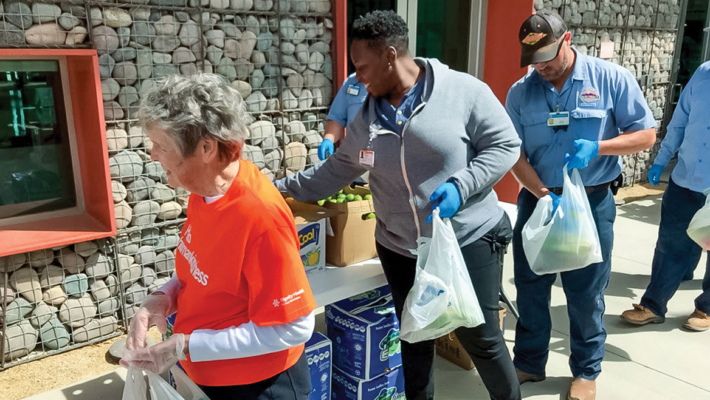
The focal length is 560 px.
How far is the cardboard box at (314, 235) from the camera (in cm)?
244.9
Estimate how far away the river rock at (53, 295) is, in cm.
325.8
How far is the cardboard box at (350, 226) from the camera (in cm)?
258.2
